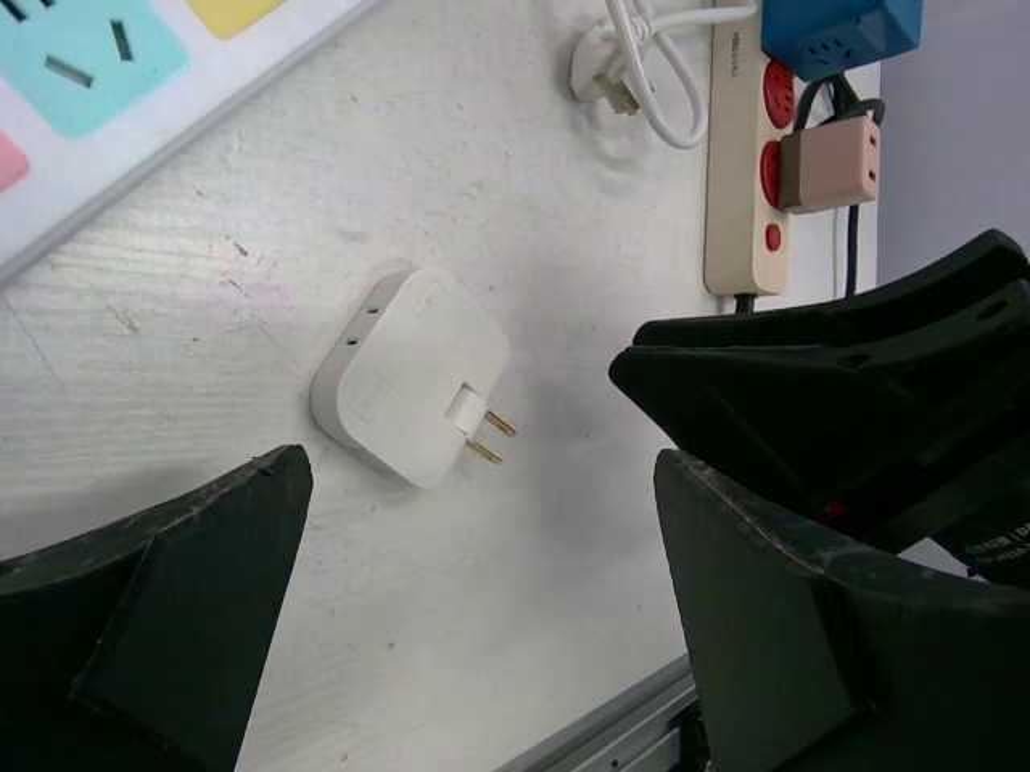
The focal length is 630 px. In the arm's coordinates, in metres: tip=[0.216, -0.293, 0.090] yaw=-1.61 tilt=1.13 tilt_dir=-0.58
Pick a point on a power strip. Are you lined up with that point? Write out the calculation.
Power strip: at (752, 87)
Spot straight below the gripper: (336, 447)
Offset right in the picture ≈ 0.235 m
Offset up in the picture ≈ 0.183 m
Picture right, in the arm's axes = (cos(yaw), sin(yaw)) = (cos(-1.61), sin(-1.61)) = (-0.039, -0.999)
Picture up, in the arm's axes = (-sin(yaw), cos(yaw)) = (0.999, -0.039)
Move = offset right × picture right + offset up × picture up = 0.235 × (-0.039, -0.999) + 0.183 × (0.999, -0.039) = (0.174, -0.242) m
Goal = tip + move = (0.216, -0.293) + (0.174, -0.242) = (0.390, -0.535) m
Length of the move = √(0.174² + (-0.242)²) = 0.298 m
Lined up (within 0.02 m)? 0.298 ≥ 0.02, so no
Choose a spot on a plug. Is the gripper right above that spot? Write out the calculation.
Plug: at (403, 390)
Spot straight below the gripper: (336, 447)
Offset right in the picture ≈ 0.020 m
Offset up in the picture ≈ 0.018 m
Picture right, in the arm's axes = (cos(yaw), sin(yaw)) = (cos(-1.61), sin(-1.61)) = (-0.039, -0.999)
Picture up, in the arm's axes = (-sin(yaw), cos(yaw)) = (0.999, -0.039)
Move = offset right × picture right + offset up × picture up = 0.020 × (-0.039, -0.999) + 0.018 × (0.999, -0.039) = (0.017, -0.021) m
Goal = tip + move = (0.216, -0.293) + (0.017, -0.021) = (0.233, -0.314) m
Length of the move = √(0.017² + (-0.021)²) = 0.027 m
Lined up (within 0.02 m)? 0.027 ≥ 0.02, so no
